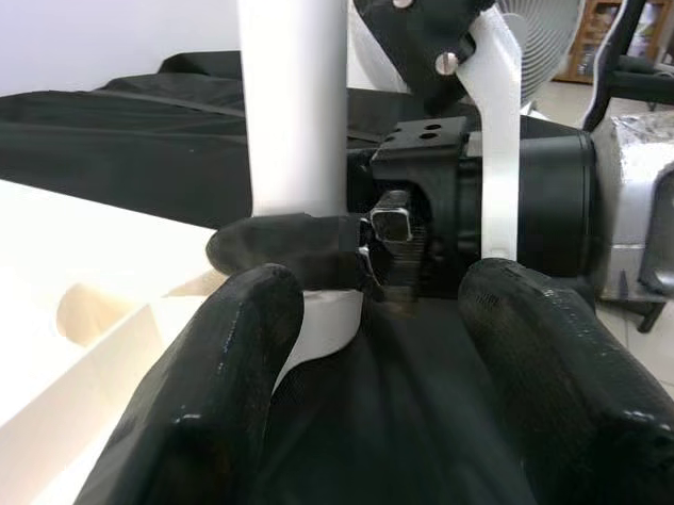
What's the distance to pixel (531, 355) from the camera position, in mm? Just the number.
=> 68
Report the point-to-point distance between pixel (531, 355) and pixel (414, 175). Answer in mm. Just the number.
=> 75
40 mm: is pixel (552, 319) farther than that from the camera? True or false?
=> True
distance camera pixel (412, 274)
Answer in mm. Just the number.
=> 130
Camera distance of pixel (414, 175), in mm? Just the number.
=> 131
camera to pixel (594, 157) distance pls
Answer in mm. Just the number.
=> 122
